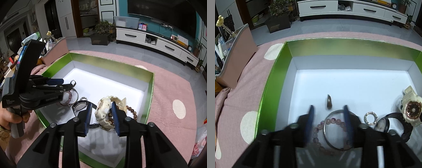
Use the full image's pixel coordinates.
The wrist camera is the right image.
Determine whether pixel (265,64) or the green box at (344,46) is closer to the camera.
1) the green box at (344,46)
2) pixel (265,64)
1

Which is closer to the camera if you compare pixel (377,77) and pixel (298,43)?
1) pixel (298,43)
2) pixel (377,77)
1

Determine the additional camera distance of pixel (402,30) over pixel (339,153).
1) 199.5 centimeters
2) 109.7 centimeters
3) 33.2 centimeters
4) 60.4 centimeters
2

